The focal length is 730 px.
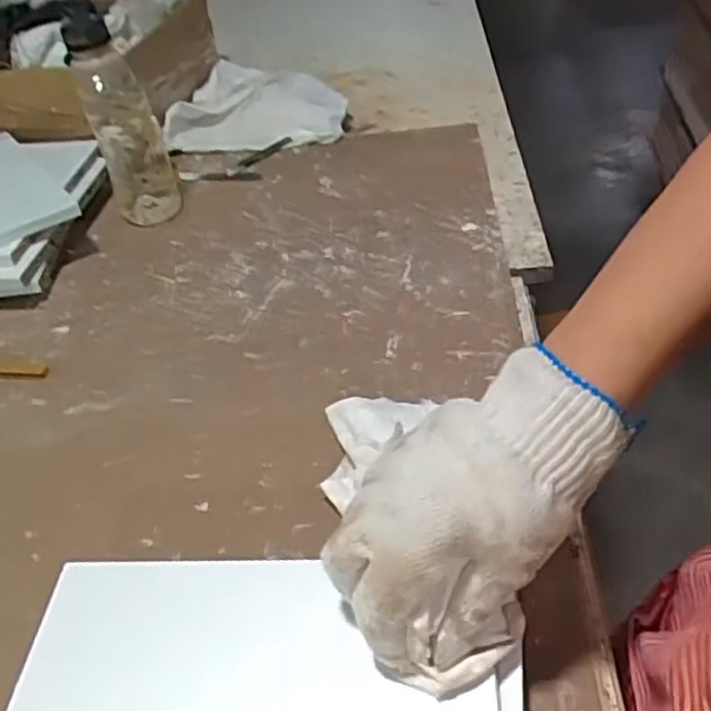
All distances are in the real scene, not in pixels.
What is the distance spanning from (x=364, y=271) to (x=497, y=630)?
39.0 cm

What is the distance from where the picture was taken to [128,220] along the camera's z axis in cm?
77.5

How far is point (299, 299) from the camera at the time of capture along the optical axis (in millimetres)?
650

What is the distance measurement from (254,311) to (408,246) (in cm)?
15.9

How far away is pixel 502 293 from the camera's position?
0.623 m

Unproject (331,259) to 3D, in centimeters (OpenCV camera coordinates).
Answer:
(-2.3, -9.1, 69.3)

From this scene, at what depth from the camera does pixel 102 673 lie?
38.1cm

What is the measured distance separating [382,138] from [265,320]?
0.362m

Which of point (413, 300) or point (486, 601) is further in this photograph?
point (413, 300)

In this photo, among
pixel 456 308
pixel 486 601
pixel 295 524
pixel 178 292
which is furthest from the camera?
pixel 178 292

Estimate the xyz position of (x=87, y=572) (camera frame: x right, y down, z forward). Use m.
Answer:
(-0.149, 0.120, 0.408)

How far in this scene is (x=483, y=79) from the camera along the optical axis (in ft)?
3.256

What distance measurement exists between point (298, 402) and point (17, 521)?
207 millimetres

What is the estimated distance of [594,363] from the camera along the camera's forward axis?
330 mm

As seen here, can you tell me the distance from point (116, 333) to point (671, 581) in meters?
0.470

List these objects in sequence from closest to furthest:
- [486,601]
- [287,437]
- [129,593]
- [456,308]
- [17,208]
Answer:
[486,601]
[129,593]
[287,437]
[456,308]
[17,208]

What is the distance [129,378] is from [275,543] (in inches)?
8.19

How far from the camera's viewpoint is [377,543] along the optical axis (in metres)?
0.324

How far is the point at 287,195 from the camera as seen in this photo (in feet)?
2.601

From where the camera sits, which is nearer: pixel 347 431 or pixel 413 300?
pixel 347 431

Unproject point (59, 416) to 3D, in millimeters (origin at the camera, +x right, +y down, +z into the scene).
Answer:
(-229, 47, 569)

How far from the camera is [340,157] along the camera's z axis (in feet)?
2.778

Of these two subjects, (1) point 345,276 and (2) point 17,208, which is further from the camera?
(2) point 17,208
